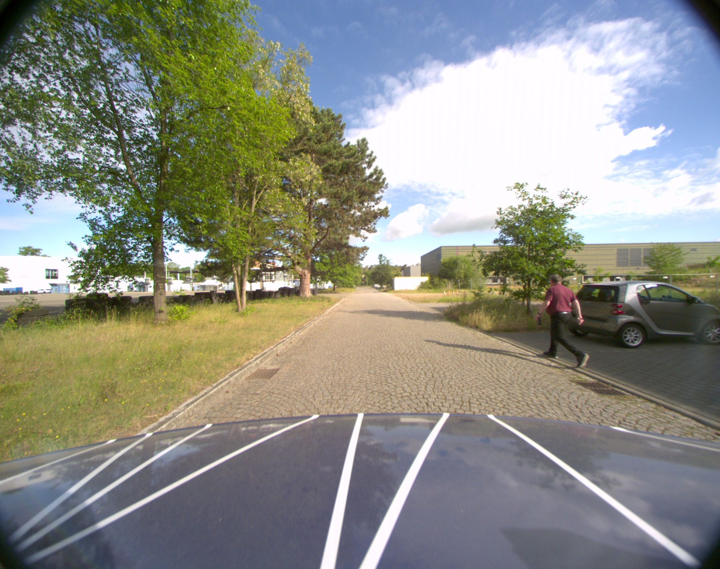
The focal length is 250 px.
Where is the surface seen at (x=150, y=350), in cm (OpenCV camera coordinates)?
(-419, 126, 503)

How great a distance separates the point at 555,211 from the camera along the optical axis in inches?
365

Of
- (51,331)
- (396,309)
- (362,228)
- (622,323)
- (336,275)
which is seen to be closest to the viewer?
(622,323)

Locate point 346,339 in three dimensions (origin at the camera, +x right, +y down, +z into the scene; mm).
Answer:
(-462, 1612, 7758)

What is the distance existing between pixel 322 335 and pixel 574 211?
9.88m

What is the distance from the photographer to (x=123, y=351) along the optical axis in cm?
558

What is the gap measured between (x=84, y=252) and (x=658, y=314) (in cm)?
1720

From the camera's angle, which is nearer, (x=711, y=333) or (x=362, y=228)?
(x=711, y=333)

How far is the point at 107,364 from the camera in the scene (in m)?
4.59

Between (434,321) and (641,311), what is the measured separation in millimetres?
6445

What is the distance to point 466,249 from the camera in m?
60.6

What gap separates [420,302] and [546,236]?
1350cm

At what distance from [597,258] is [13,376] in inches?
3292

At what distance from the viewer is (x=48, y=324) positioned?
7.68 metres

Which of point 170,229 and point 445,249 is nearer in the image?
point 170,229

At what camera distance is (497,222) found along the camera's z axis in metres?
10.7

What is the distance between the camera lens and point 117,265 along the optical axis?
27.1 ft

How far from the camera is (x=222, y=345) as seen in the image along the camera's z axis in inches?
239

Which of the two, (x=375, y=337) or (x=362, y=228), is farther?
(x=362, y=228)

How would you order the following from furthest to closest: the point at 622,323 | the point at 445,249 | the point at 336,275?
the point at 445,249 > the point at 336,275 > the point at 622,323

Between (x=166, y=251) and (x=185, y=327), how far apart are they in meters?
2.90

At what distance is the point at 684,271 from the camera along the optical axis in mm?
42027

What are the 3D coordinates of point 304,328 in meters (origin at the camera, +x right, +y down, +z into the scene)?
(-2.15, 1.55, 9.47)
